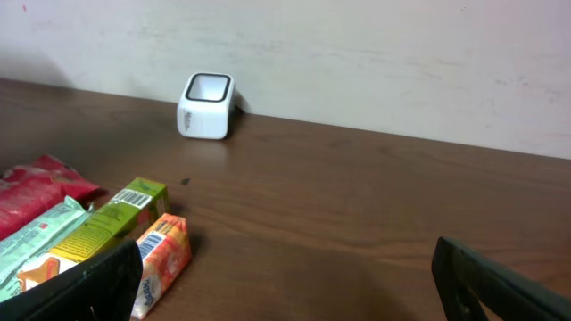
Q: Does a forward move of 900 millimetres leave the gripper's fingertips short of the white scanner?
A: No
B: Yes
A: A
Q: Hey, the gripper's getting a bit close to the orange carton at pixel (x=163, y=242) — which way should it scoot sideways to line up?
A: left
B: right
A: A
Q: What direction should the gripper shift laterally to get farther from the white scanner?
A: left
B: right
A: B
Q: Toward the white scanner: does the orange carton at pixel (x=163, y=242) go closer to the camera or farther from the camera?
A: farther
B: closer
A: A
